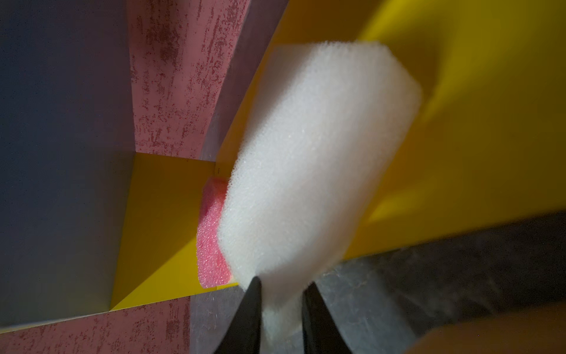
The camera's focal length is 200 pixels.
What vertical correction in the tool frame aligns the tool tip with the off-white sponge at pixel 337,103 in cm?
up 8
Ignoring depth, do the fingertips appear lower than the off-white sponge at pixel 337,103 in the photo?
yes
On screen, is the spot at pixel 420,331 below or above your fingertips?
below
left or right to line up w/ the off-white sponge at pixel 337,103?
right
